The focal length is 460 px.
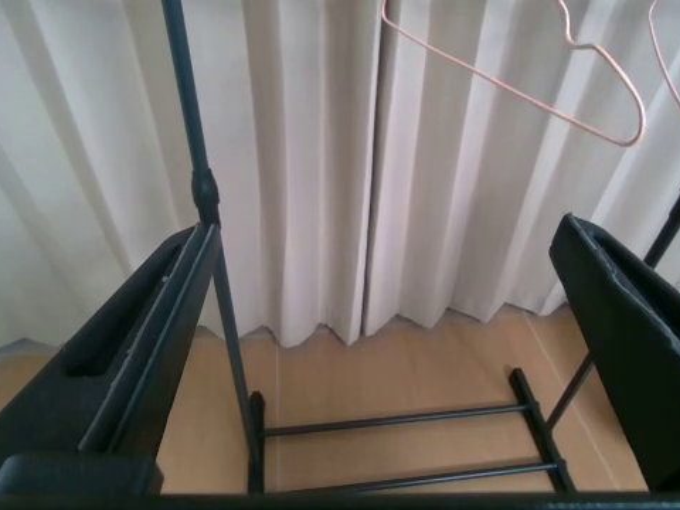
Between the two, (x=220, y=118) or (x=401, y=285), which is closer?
(x=220, y=118)

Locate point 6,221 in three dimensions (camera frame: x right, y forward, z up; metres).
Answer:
(-0.748, 1.046, 0.075)

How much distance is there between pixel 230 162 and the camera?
3.288ft

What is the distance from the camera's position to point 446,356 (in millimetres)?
1404

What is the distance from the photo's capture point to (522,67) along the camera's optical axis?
96.8cm

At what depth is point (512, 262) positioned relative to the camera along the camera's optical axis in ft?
4.28

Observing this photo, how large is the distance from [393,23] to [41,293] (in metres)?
1.08

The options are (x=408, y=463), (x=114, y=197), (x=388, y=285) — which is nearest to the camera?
(x=114, y=197)

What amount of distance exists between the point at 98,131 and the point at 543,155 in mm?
964

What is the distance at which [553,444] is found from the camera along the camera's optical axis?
116.9cm

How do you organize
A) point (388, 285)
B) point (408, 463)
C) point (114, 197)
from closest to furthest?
point (114, 197)
point (408, 463)
point (388, 285)

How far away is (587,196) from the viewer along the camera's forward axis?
3.873 feet

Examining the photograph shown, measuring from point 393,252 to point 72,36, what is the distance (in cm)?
82.6

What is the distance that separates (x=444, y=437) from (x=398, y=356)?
0.898ft

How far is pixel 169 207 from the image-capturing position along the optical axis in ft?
3.67

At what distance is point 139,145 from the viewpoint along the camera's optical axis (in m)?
0.99

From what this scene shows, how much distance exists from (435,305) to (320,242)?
1.335ft

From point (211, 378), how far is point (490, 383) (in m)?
0.81

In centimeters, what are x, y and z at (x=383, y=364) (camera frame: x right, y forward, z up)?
(12.8, 137.7, -32.7)

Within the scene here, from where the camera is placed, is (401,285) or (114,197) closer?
(114,197)

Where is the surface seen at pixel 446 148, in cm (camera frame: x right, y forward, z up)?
(24.0, 103.4, 24.1)

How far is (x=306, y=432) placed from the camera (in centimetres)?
120.8

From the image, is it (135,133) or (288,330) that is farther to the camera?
(288,330)
